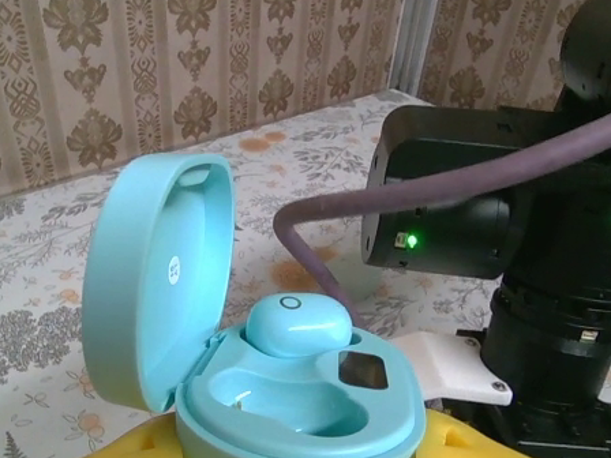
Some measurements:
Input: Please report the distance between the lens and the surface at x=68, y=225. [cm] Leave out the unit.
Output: 51.4
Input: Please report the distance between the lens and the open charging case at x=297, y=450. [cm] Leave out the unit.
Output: 6.8
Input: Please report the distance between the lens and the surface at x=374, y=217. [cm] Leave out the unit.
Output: 22.9
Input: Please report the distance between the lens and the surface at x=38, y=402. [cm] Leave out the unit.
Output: 34.6
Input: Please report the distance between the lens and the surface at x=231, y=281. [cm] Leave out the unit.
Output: 47.0
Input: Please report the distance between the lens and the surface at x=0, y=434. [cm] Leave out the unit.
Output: 32.4
